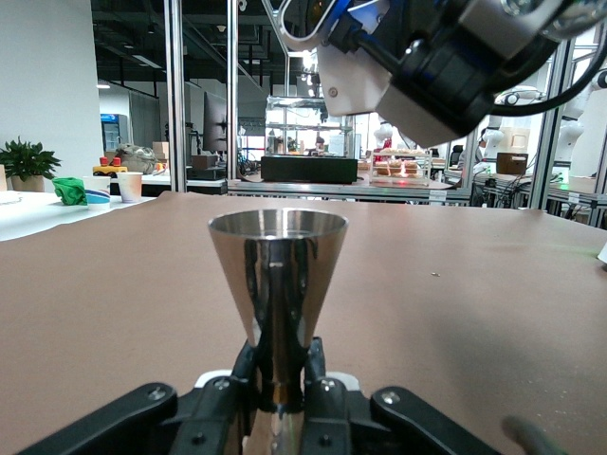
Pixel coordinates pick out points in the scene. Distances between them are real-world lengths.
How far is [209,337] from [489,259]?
46.8cm

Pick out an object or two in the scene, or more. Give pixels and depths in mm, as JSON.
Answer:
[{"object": "shiny silver metal cup", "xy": [278, 285], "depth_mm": 105}]

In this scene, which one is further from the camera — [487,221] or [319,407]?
[487,221]

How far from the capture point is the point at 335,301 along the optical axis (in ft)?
1.326

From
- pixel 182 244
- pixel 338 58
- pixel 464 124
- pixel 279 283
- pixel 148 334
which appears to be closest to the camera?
pixel 279 283

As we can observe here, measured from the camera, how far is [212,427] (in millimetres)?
90

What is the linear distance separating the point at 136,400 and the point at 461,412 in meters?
0.209

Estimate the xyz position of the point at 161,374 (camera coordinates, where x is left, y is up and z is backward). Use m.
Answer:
(0.105, -0.104, -0.264)

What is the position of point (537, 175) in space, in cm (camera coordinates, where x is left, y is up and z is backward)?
(-72.1, 17.5, -114.0)

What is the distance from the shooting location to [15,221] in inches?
31.05

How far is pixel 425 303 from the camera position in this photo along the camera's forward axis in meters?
0.407

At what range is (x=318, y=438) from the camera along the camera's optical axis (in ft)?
0.285

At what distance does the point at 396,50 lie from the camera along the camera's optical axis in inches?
8.86

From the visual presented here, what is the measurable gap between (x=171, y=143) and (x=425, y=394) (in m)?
1.140

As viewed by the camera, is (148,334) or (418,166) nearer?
(148,334)

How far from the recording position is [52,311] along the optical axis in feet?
1.161

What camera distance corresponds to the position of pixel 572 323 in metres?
0.368

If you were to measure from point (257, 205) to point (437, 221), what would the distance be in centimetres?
48.5
